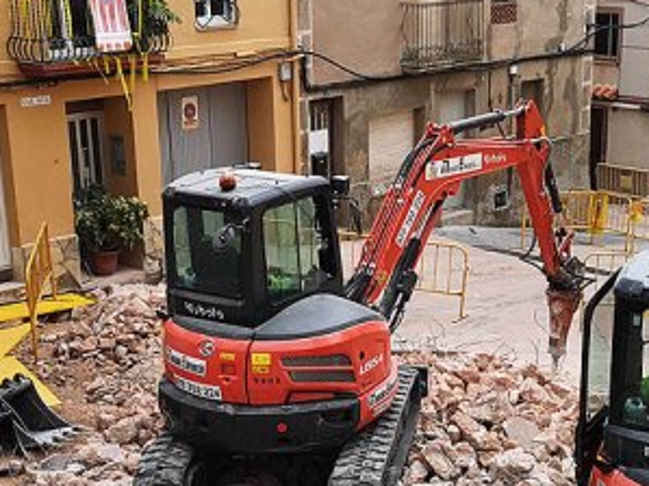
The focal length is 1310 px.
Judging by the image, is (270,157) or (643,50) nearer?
(270,157)

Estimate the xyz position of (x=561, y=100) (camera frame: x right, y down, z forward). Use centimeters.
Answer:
(492, -295, 2709)

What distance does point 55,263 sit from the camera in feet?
57.8

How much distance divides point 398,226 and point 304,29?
10417 millimetres

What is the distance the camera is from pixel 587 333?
6.49 metres

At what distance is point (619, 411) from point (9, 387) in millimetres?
6760

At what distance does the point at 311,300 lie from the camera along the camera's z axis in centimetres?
1012

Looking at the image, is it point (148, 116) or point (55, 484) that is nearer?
point (55, 484)

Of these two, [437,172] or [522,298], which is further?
[522,298]

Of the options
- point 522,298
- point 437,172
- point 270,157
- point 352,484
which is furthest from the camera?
point 270,157

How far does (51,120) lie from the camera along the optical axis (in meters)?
17.6

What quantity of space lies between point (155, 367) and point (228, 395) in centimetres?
425

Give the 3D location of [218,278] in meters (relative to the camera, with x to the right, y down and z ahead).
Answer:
(-0.79, 0.27, 9.91)

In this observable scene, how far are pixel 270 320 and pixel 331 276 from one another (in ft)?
3.02

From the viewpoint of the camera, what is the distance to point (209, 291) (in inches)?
392

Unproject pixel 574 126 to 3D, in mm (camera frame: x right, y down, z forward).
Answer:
(5319, -2470, 27709)

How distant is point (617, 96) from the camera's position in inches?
1244

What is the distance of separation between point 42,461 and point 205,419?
2040mm

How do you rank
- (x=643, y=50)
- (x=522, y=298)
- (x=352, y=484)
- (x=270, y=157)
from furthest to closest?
(x=643, y=50) → (x=270, y=157) → (x=522, y=298) → (x=352, y=484)

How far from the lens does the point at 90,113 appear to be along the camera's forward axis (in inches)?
739

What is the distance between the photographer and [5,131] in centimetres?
1722

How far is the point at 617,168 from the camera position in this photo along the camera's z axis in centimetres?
2916

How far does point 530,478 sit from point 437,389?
2382 mm
